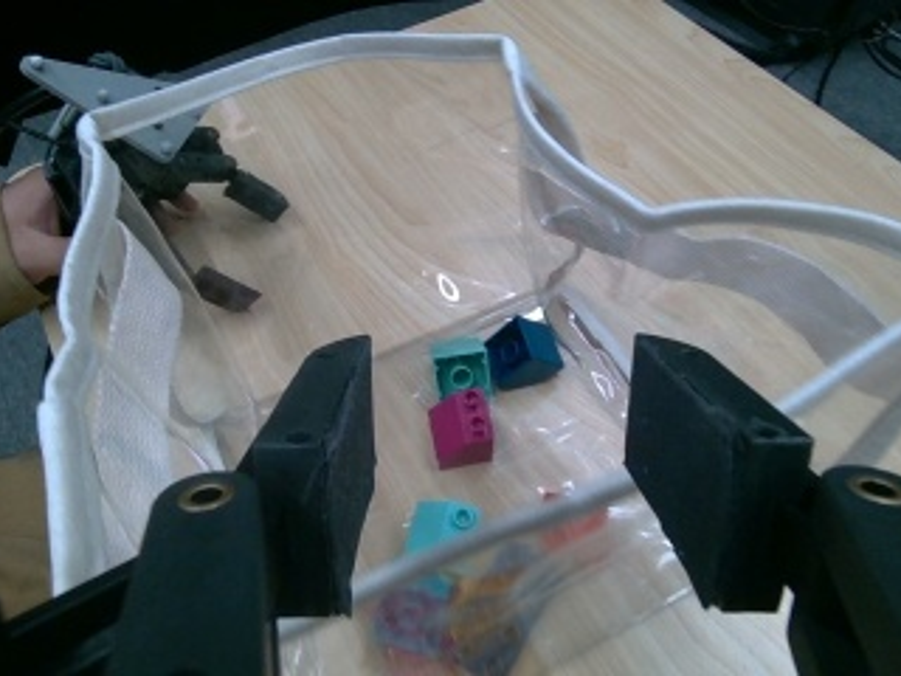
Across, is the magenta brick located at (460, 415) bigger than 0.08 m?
No.
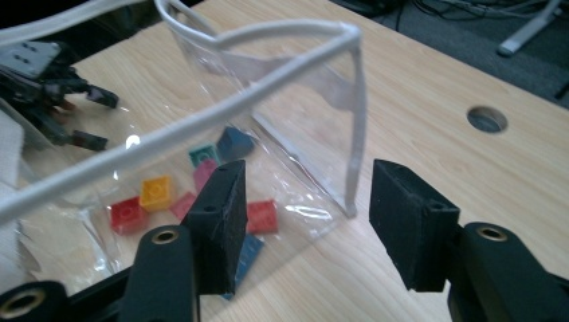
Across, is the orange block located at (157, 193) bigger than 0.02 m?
Yes.
